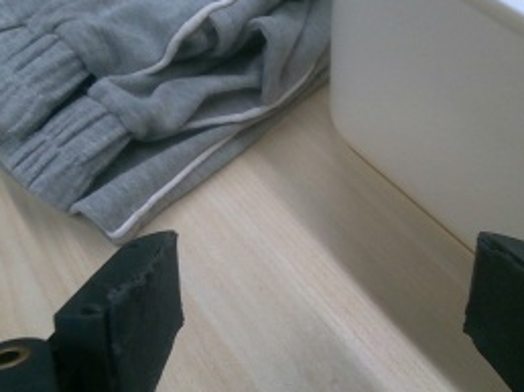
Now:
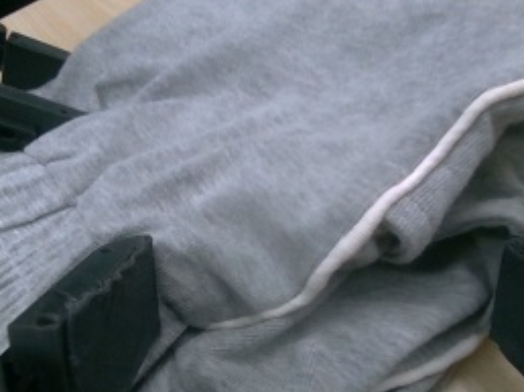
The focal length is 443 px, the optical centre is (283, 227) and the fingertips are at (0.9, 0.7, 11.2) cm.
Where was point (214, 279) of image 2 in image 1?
[110, 47]
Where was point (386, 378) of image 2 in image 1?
[205, 113]
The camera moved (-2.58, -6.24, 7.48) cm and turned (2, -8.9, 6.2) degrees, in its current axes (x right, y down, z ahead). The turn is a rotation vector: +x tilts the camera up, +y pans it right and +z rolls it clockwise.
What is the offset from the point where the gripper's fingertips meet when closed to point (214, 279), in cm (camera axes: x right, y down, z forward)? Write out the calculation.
Same point in image 1: (110, 47)
Lens distortion: small
Without the rotation = (110, 47) rotated by (-2, 8.9, -6.2) degrees = (171, 88)
Parallax in y = 88 - 279 = -191 px
Pixels from centre = 88 - 227 = -139 px
Depth = (focal length · move down - pixels from centre · move ahead) / parallax = (443 · (-6.24) - (-139) · 7.48) / (-191) = (-2764.32 - (-1039.72)) / (-191) = -1724.6 / (-191) = 9.0 cm
Right of the camera = (x - centre x) · depth / focal length = (214 - 283) · 9.0 / 443 = -1.4 cm
Down from the camera = (y - centre y) · depth / focal length = (279 - 227) · 9.0 / 443 = 1.1 cm
From the fingertips = (right, down, depth) - fingertips = (-1.4, 1.1, 9.0) - (0.9, 0.7, 11.2) = (-2.3, 0.4, -2.2) cm
Between the fingers? maybe
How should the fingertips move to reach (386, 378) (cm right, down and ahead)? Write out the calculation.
Same point in image 1: (205, 113)
Lens distortion: small
Without the rotation = (205, 113) rotated by (-2, 8.9, -6.2) degrees = (264, 136)
Parallax in y = 136 - 378 = -242 px
Pixels from centre = 136 - 227 = -91 px
Depth = (focal length · move down - pixels from centre · move ahead) / parallax = (443 · (-6.24) - (-91) · 7.48) / (-242) = (-2764.32 - (-680.68)) / (-242) = -2083.64 / (-242) = 8.6 cm
Right of the camera = (x - centre x) · depth / focal length = (386 - 283) · 8.6 / 443 = 2.0 cm
Down from the camera = (y - centre y) · depth / focal length = (378 - 227) · 8.6 / 443 = 2.9 cm
From the fingertips = (right, down, depth) - fingertips = (2.0, 2.9, 8.6) - (0.9, 0.7, 11.2) = (1.1, 2.2, -2.6) cm
Between the fingers? maybe
